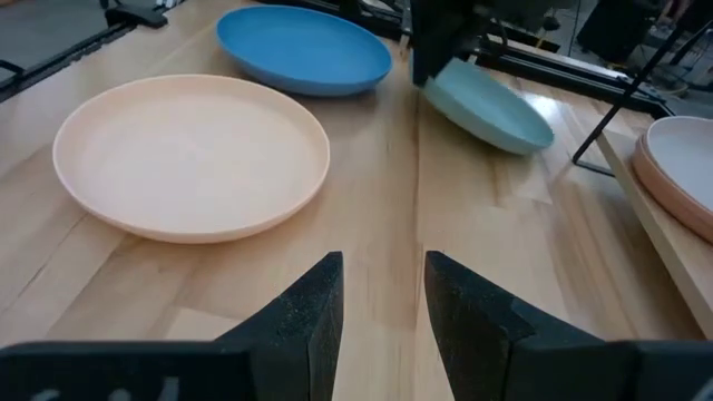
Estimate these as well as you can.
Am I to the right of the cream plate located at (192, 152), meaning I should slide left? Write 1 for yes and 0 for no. 1
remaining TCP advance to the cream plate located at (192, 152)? Approximately 17.2 centimeters.
